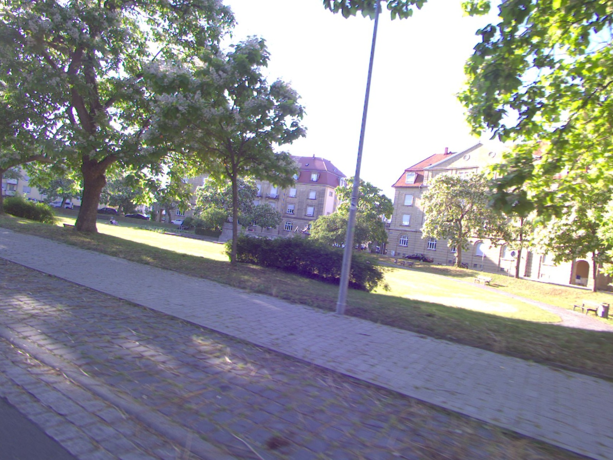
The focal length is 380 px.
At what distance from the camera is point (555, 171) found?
343 inches

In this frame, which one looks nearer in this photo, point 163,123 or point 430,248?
point 163,123

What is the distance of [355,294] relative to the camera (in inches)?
346

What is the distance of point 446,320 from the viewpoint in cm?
685

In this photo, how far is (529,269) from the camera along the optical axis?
180ft

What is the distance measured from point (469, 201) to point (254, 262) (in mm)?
36139

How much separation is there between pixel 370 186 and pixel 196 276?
54062mm

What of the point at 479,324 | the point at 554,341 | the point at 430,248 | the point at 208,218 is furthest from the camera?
the point at 430,248

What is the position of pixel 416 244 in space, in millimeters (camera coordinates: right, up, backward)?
(22034, -2733, -74142)

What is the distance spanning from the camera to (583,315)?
20186 mm

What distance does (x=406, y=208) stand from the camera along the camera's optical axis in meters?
77.3

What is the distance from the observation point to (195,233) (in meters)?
68.1

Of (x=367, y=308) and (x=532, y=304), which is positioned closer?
(x=367, y=308)

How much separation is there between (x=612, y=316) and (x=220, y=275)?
75.9 feet

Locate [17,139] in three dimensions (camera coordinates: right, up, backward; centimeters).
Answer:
(-1238, 372, -1711)

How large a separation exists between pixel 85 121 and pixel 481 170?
49.1 ft

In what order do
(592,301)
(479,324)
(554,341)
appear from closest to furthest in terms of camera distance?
1. (554,341)
2. (479,324)
3. (592,301)

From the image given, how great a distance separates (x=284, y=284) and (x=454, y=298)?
1403 centimetres

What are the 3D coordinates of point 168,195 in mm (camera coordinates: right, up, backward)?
(-5228, 1257, -14761)

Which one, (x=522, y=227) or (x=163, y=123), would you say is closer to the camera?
(x=163, y=123)

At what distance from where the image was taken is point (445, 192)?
42.3m

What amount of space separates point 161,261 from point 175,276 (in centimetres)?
205

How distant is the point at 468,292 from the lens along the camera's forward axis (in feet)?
82.9
